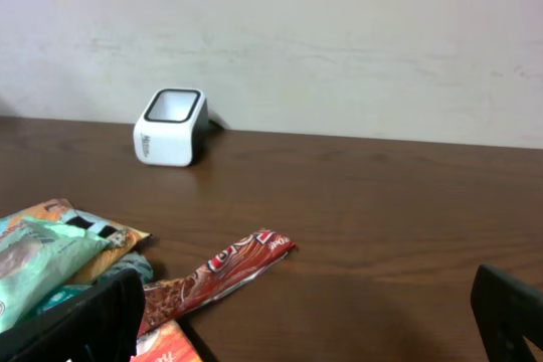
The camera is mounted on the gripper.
> Which side edge of the image is the packet at <33, 256> not close to, left or right?
right
> If a detector's box slid from the packet at <33, 256> onto the red wrapper by mistake, did it slide left or right?
right
> If the image were rotated by two quarter turns, would the red wrapper sit on the left or right?
right
